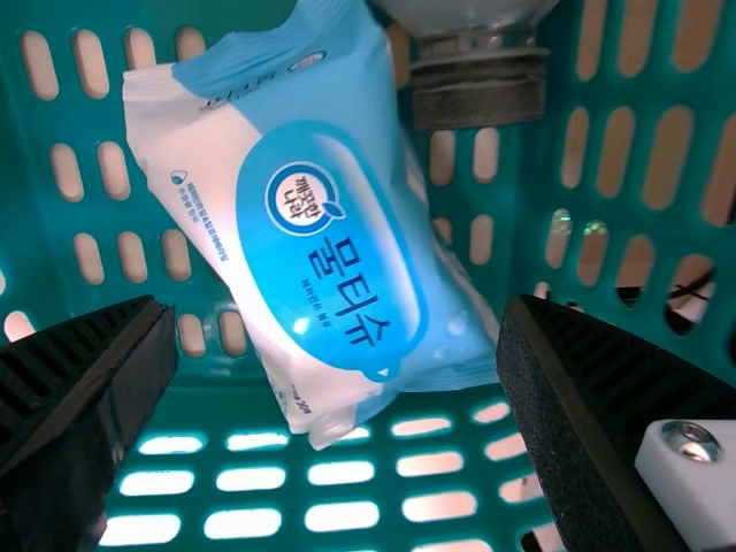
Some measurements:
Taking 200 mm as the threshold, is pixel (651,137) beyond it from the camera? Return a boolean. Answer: False
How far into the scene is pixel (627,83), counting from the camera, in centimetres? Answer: 12.1 cm
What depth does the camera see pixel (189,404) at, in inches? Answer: 7.7 in
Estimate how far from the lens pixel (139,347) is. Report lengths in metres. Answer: 0.095 m
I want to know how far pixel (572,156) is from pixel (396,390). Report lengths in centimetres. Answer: 9.9 cm
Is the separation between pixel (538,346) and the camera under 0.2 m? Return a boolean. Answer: True
